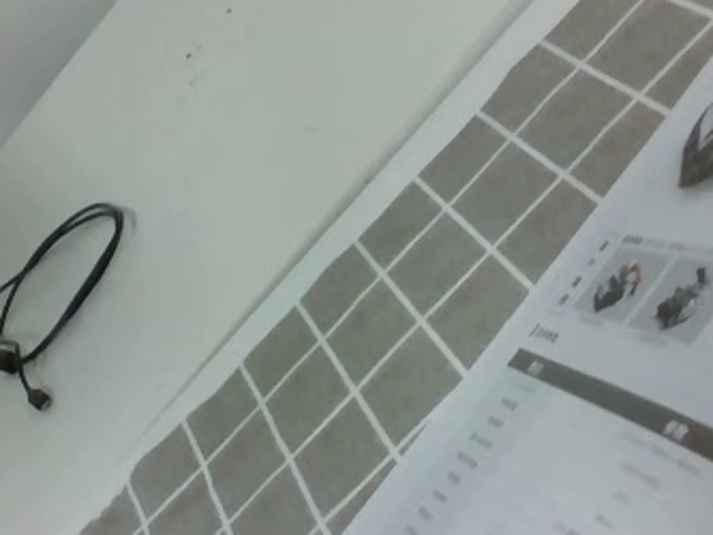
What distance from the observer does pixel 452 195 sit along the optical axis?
56.5 cm

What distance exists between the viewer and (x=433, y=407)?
480 mm

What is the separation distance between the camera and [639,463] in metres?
0.38

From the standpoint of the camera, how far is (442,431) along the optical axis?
0.47 m

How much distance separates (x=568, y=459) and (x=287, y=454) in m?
0.16

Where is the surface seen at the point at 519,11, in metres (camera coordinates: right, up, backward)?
(0.076, 0.121, -0.635)

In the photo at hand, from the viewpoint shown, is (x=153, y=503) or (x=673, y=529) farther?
(x=153, y=503)

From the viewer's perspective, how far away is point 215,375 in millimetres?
618

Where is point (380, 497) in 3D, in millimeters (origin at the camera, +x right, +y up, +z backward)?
(9, -84, -469)

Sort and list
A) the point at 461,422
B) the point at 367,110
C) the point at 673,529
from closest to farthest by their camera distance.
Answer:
the point at 673,529 < the point at 461,422 < the point at 367,110

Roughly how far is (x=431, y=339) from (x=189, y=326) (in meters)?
0.20

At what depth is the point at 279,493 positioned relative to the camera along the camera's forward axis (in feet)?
1.70

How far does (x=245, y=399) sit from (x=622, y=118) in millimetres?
203

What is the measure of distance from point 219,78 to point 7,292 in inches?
8.64

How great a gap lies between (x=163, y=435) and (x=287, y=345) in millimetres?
83

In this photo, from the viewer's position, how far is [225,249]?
694 millimetres

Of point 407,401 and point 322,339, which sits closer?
point 407,401

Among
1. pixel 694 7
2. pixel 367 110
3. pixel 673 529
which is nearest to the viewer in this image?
pixel 673 529

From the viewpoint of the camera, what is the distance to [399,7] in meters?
0.72

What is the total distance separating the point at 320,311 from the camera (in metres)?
0.58

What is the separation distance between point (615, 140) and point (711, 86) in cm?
4.2

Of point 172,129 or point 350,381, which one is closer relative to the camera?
point 350,381

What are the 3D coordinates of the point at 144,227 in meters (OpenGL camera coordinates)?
(-0.132, 0.025, -0.795)
